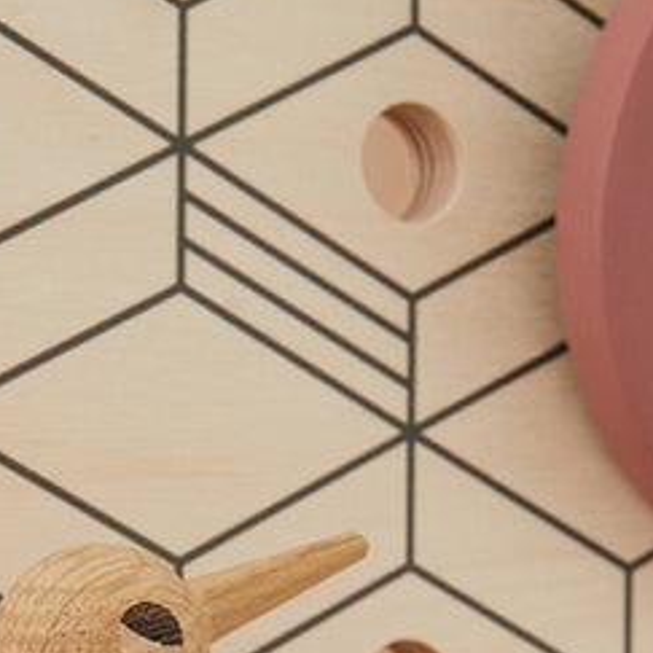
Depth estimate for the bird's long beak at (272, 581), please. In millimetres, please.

672 millimetres.

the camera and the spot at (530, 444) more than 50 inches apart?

No.

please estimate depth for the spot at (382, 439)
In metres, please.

0.733 metres.

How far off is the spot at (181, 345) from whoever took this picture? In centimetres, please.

71.3 centimetres.

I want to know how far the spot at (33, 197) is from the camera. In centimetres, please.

70.0 centimetres.

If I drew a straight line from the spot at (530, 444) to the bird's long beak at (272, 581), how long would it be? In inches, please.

3.8 inches.

